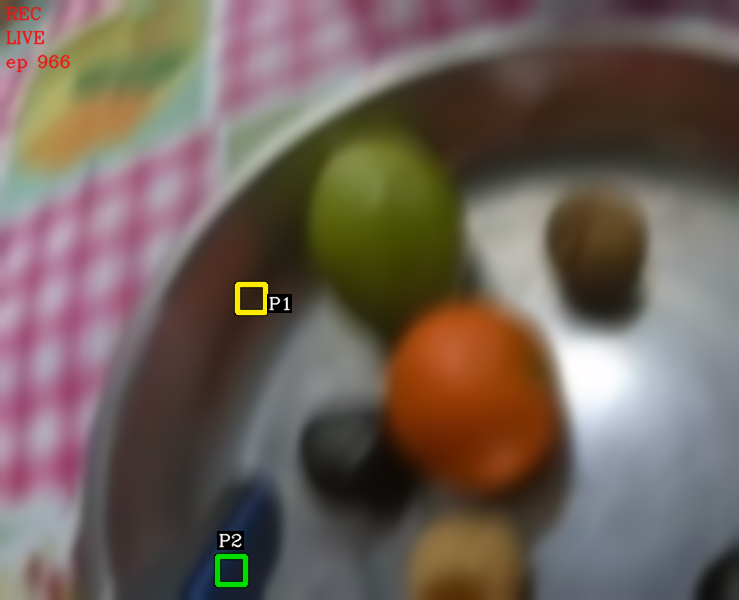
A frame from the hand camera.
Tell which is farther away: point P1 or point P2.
point P1
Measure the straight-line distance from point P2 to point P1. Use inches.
3.9 inches
